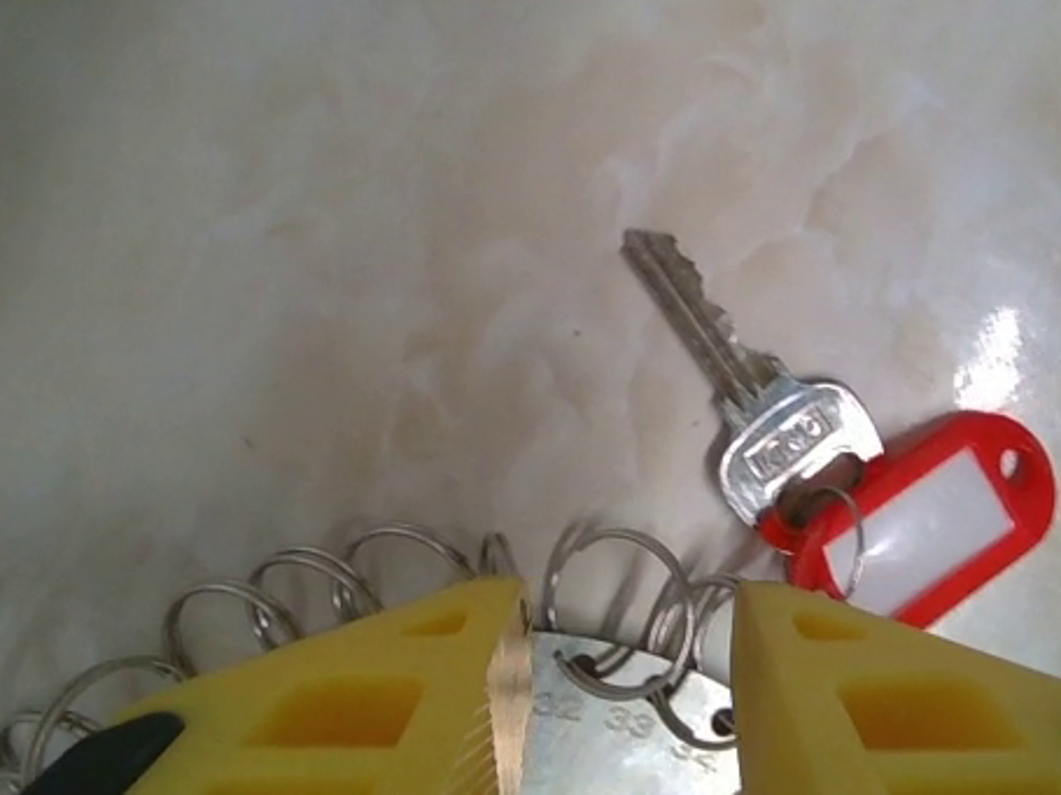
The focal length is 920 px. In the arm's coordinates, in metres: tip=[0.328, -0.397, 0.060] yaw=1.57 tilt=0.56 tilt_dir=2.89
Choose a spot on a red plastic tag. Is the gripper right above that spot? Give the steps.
Red plastic tag: at (973, 574)
Going straight down, the gripper lands at: (589, 547)
Gap right in the picture ≈ 0.056 m
Gap up in the picture ≈ -0.004 m
Picture right, in the arm's axes = (cos(yaw), sin(yaw)) = (cos(1.57), sin(1.57)) = (0.001, 1.000)
Picture up, in the arm's axes = (-sin(yaw), cos(yaw)) = (-1.000, 0.001)
Move = gap right × picture right + gap up × picture up = 0.056 × (0.001, 1.000) + (-0.004) × (-1.000, 0.001) = (0.004, 0.056) m
New position = tip + move = (0.328, -0.397) + (0.004, 0.056) = (0.332, -0.341) m
Distance to move = √(0.004² + 0.056²) = 0.056 m
Lined up (within 0.02 m)? 0.056 ≥ 0.02, so no
